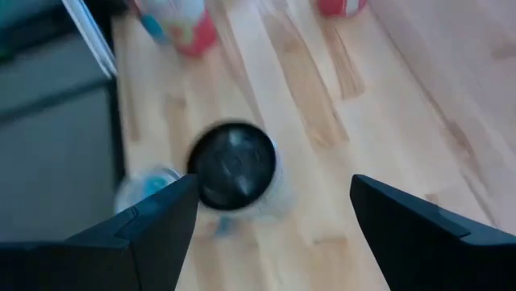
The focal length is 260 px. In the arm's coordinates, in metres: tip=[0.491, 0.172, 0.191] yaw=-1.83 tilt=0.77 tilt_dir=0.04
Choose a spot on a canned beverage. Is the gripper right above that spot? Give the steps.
Canned beverage: at (234, 158)
Going straight down, the gripper lands at: (315, 224)
Gap right in the image ≈ -0.034 m
Gap up in the image ≈ 0.025 m
Image right, in the arm's axes = (cos(yaw), sin(yaw)) = (cos(-1.83), sin(-1.83)) = (-0.256, -0.967)
Image up, in the arm's axes = (-sin(yaw), cos(yaw)) = (0.967, -0.256)
Move = gap right × image right + gap up × image up = -0.034 × (-0.256, -0.967) + 0.025 × (0.967, -0.256) = (0.033, 0.026) m
Goal = tip + move = (0.491, 0.172) + (0.033, 0.026) = (0.524, 0.198) m
Distance to move = √(0.033² + 0.026²) = 0.042 m
Lined up (within 0.02 m)? 0.042 ≥ 0.02, so no
